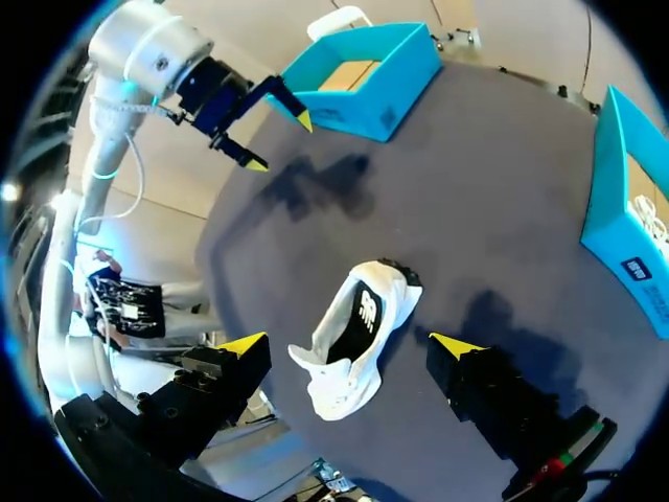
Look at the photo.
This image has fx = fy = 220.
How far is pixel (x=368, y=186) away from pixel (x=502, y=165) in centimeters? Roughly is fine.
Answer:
distance from pixel (x=368, y=186) to pixel (x=502, y=165) is roughly 25 centimetres
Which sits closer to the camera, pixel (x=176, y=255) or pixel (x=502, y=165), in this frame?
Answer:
Of the two, pixel (x=176, y=255) and pixel (x=502, y=165), the one nearest the camera is pixel (x=502, y=165).
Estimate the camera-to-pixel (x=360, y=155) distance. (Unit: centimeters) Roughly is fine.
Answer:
Pixel (x=360, y=155) lies at roughly 43 centimetres from the camera.
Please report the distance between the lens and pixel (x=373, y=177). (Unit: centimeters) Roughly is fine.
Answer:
The z-distance from the camera to pixel (x=373, y=177) is 40 centimetres.
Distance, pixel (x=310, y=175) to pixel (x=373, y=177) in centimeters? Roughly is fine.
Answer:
The real-world distance between pixel (x=310, y=175) and pixel (x=373, y=177) is approximately 17 centimetres.
